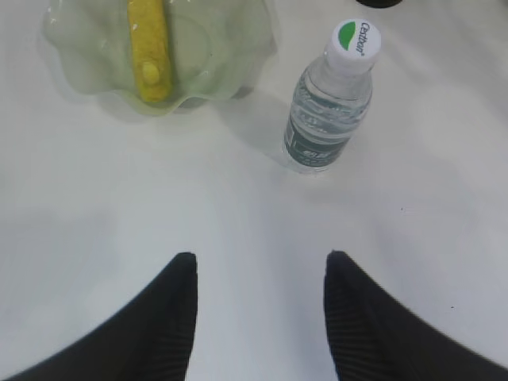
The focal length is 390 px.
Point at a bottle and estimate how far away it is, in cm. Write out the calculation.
Position in the image: (332, 95)
Edges: (302, 76), (363, 115)
Apparent span = sqrt((363 - 302)**2 + (115 - 76)**2) = 72 px
True span ~ 5.4 cm
Depth = focal length * true span / apparent span = 390 * 5.4 / 72 = 29.2 cm
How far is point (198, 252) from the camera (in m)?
0.368
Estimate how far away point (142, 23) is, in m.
0.403
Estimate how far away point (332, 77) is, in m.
0.259
